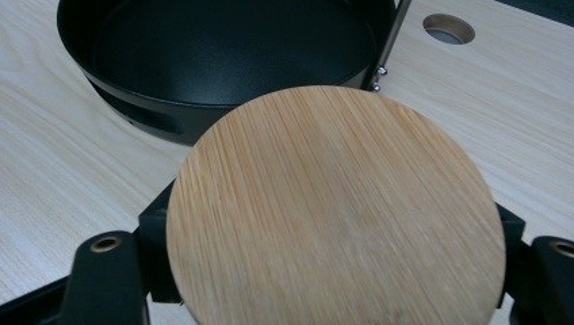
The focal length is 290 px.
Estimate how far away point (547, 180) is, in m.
0.20
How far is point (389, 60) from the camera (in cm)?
25.4
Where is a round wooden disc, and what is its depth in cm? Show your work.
Location: (336, 229)
Endpoints: (169, 205), (494, 205)
Apparent size = 494 - 169 = 325 px
Real size ~ 7.7 cm
Depth = focal length * real size / apparent size = 290 * 7.7 / 325 = 6.9 cm
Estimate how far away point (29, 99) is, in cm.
21.3
